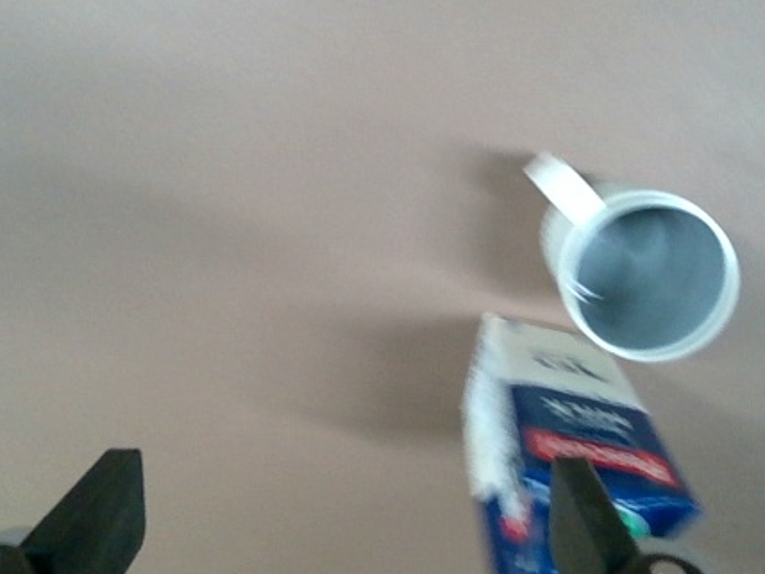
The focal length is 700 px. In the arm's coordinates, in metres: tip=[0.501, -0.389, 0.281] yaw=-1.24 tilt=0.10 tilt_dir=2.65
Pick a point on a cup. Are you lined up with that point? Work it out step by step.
Cup: at (646, 269)
Spot straight below the gripper: (409, 258)
Gap right in the image: about 0.147 m
Gap up in the image: about -0.008 m
Image right, in the arm's axes = (cos(yaw), sin(yaw)) = (cos(-1.24), sin(-1.24)) = (0.325, -0.946)
Image up, in the arm's axes = (-sin(yaw), cos(yaw)) = (0.946, 0.325)
Move = gap right * image right + gap up * image up = 0.147 * (0.325, -0.946) + (-0.008) * (0.946, 0.325) = (0.040, -0.142) m
New position = tip + move = (0.501, -0.389) + (0.040, -0.142) = (0.541, -0.531) m
Distance to move = sqrt(0.040^2 + (-0.142)^2) = 0.148 m
Lined up (within 0.02 m)? 0.148 >= 0.02, so no
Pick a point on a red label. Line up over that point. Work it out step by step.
Red label: at (638, 460)
Spot straight below the gripper: (409, 258)
Gap right in the image: about 0.103 m
Gap up in the image: about -0.057 m
Image right, in the arm's axes = (cos(yaw), sin(yaw)) = (cos(-1.24), sin(-1.24)) = (0.325, -0.946)
Image up, in the arm's axes = (-sin(yaw), cos(yaw)) = (0.946, 0.325)
Move = gap right * image right + gap up * image up = 0.103 * (0.325, -0.946) + (-0.057) * (0.946, 0.325) = (-0.020, -0.116) m
New position = tip + move = (0.501, -0.389) + (-0.020, -0.116) = (0.481, -0.505) m
Distance to move = sqrt((-0.020)^2 + (-0.116)^2) = 0.118 m
Lined up before the move (within 0.02 m)? 0.118 >= 0.02, so no
